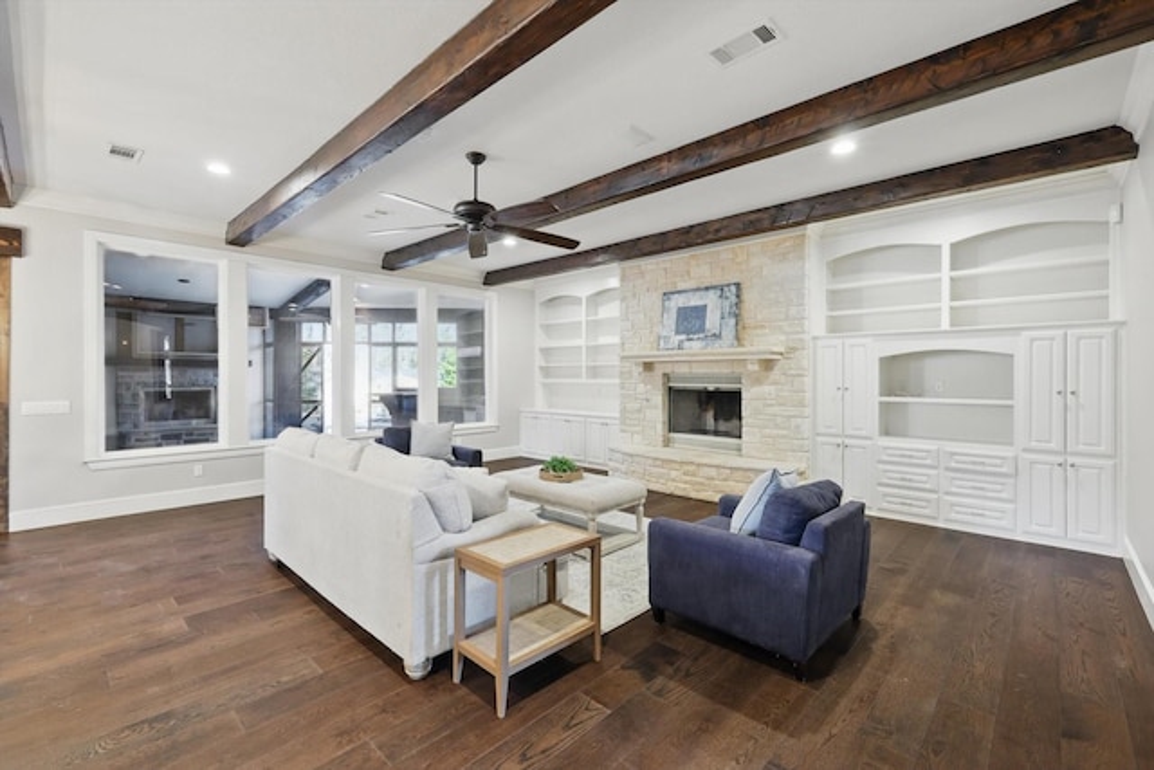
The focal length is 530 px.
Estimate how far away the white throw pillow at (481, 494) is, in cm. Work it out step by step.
Edge pixels: (462, 467), (485, 518)
Physical size ≈ 30.1 cm
Size in pixels = √((485 − 462)² + (518 − 467)²) = 56 px
Distance from the camera = focal length × physical size ÷ size in pixels = 530 × 30.1 ÷ 56 = 284.9 cm
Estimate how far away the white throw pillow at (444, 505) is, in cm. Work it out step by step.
Edge pixels: (439, 481), (466, 531)
Physical size ≈ 27.0 cm
Size in pixels = √((466 − 439)² + (531 − 481)²) = 57 px
Distance from the camera = focal length × physical size ÷ size in pixels = 530 × 27.0 ÷ 57 = 251.1 cm
